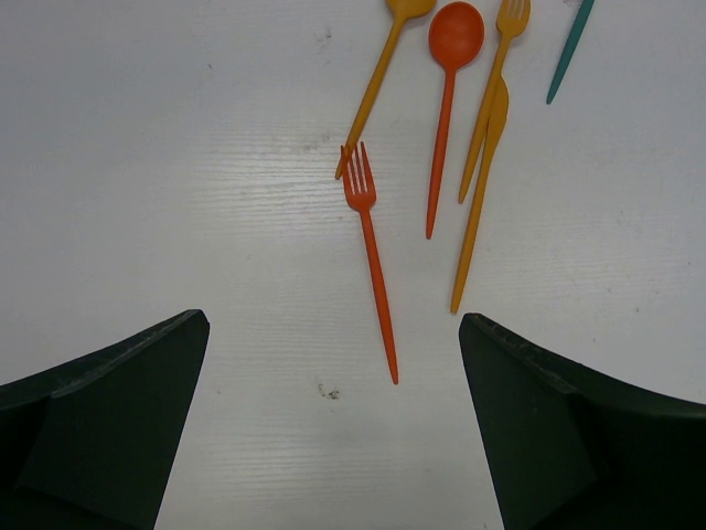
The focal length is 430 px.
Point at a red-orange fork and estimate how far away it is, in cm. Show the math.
Position in the image: (374, 260)
Opposite edges: (352, 152), (398, 380)
Size in pixels = √((398 - 352)² + (380 - 152)²) = 233 px
Physical size ≈ 17.1 cm
Distance from the camera = focal length · physical size / size in pixels = 430 · 17.1 / 233 = 31.6 cm
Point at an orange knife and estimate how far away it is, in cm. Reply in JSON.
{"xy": [480, 199], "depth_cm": 31.9}
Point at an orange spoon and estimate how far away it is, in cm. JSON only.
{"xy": [375, 89], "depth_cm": 32.5}
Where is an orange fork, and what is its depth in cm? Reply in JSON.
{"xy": [491, 99], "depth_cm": 32.2}
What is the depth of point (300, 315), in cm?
31.6
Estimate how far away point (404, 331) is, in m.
0.315
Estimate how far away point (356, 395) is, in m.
0.312
